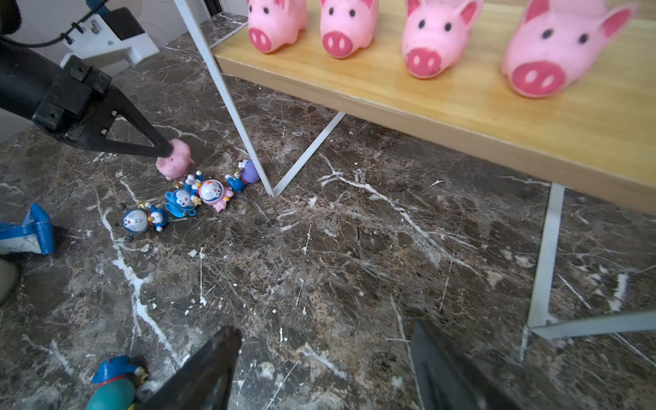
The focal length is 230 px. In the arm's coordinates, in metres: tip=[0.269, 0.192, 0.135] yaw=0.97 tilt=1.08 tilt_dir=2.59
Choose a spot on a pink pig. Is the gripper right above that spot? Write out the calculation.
Pink pig: pixel (440, 20)
Where the gripper would land: (341, 355)
Error right in the picture ≈ 0.054 m
Error up in the picture ≈ 0.105 m
Picture right, in the arm's axes = (cos(yaw), sin(yaw)) = (cos(0.97), sin(0.97)) = (0.565, 0.825)
Picture up, in the arm's axes = (-sin(yaw), cos(yaw)) = (-0.825, 0.565)
Move = error right * picture right + error up * picture up = 0.054 * (0.565, 0.825) + 0.105 * (-0.825, 0.565) = (-0.056, 0.104) m
Target = tip + move = (0.269, 0.192) + (-0.056, 0.104) = (0.213, 0.296) m
Length of the move = sqrt((-0.056)^2 + 0.104^2) = 0.118 m
Lined up (within 0.02 m)? 0.118 >= 0.02, so no
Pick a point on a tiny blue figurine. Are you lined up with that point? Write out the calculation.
Tiny blue figurine: pixel (117, 376)
Where the gripper would land: (341, 355)
Error right in the picture ≈ -0.188 m
Error up in the picture ≈ -0.016 m
Picture right, in the arm's axes = (cos(yaw), sin(yaw)) = (cos(0.97), sin(0.97)) = (0.565, 0.825)
Picture up, in the arm's axes = (-sin(yaw), cos(yaw)) = (-0.825, 0.565)
Move = error right * picture right + error up * picture up = -0.188 * (0.565, 0.825) + (-0.016) * (-0.825, 0.565) = (-0.093, -0.164) m
Target = tip + move = (0.269, 0.192) + (-0.093, -0.164) = (0.176, 0.028) m
Length of the move = sqrt((-0.093)^2 + (-0.164)^2) = 0.189 m
Lined up (within 0.02 m)? 0.189 >= 0.02, so no
